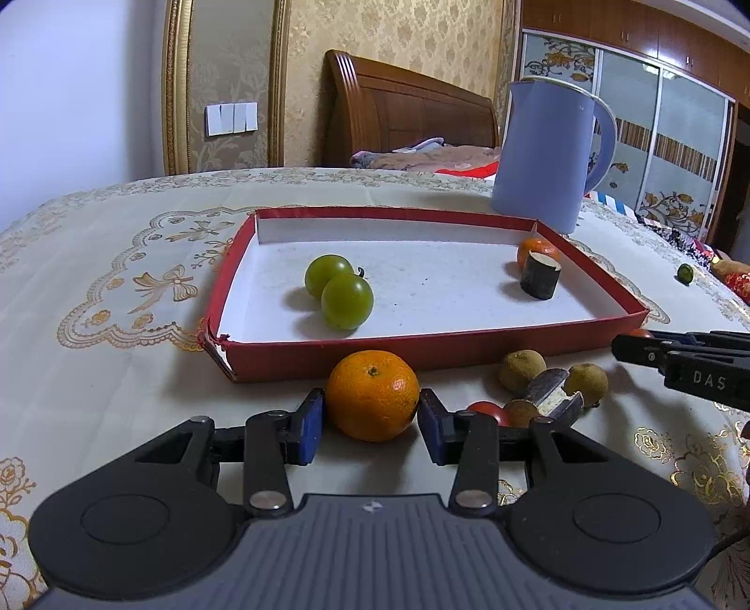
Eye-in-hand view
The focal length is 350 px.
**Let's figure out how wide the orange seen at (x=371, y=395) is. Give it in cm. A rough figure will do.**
4 centimetres.

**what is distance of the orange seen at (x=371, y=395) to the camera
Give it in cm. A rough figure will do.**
14 centimetres.

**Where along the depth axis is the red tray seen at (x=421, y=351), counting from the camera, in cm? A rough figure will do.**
19 centimetres.

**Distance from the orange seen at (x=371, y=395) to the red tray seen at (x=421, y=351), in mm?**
59 millimetres.

